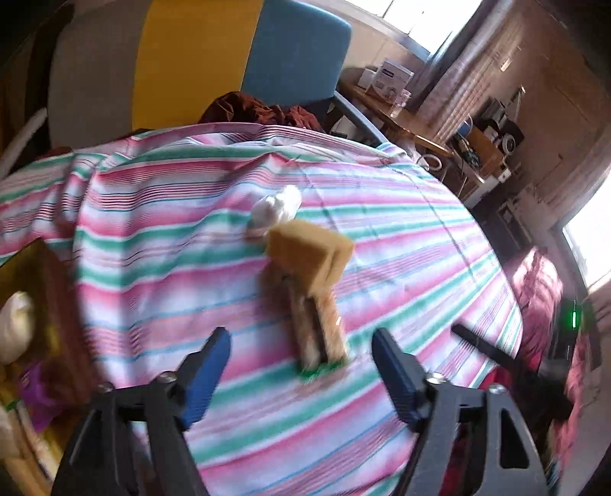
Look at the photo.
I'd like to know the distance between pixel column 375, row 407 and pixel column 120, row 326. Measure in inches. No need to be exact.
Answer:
about 11 inches
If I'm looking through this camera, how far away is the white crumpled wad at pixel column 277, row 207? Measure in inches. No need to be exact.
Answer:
about 11 inches
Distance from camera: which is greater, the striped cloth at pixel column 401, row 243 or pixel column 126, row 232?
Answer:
the striped cloth at pixel column 401, row 243
